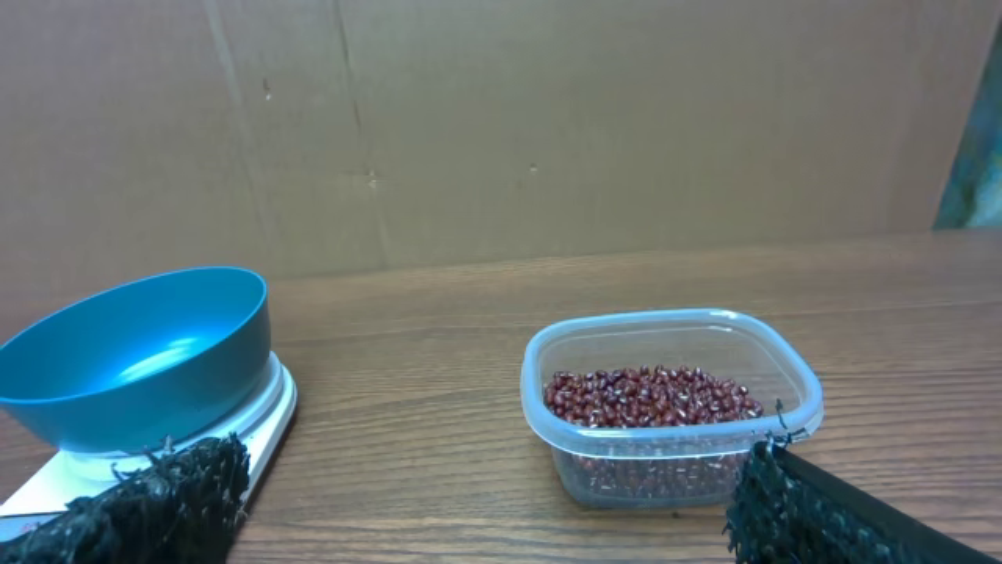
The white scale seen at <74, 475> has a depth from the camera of 330 mm.
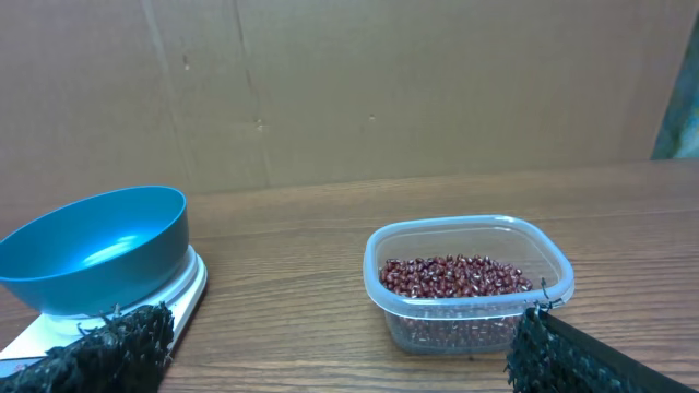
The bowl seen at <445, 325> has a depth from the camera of 264 mm.
